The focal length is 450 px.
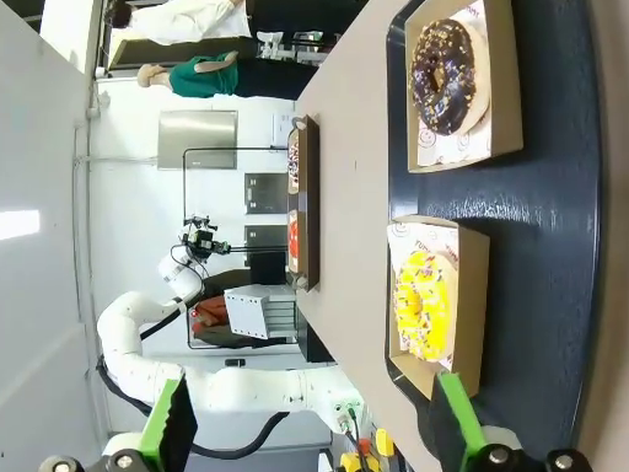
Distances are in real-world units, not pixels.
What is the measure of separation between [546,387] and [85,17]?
429.3 centimetres

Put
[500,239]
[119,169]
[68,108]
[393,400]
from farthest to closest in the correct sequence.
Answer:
[119,169]
[68,108]
[393,400]
[500,239]

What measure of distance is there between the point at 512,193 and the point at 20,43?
3476 mm

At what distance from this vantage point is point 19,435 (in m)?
2.351

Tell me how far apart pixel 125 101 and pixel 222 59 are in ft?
6.538

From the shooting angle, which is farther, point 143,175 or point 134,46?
point 143,175

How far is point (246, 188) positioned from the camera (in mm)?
4386

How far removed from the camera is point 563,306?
9.30 inches

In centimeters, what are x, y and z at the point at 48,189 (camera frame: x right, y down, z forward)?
(-220.4, -41.0, 324.0)

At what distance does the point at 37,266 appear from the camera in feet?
9.837

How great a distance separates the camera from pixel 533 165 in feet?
0.863

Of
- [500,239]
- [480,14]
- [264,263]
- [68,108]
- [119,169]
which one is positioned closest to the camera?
[480,14]

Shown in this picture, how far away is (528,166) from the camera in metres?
0.269

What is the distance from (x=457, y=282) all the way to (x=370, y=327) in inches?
12.82

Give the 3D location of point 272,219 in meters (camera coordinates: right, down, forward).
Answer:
(-0.423, -0.168, 4.444)

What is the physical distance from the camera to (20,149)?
8.928 feet

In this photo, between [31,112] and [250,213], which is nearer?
[31,112]

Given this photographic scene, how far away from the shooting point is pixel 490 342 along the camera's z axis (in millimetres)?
313

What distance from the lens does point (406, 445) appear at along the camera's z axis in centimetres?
47.7

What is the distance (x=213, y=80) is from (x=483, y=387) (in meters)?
2.830

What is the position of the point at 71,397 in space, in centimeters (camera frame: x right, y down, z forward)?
(-216.3, 142.0, 337.6)

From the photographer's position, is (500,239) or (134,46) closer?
(500,239)

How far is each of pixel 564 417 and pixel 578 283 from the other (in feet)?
0.272
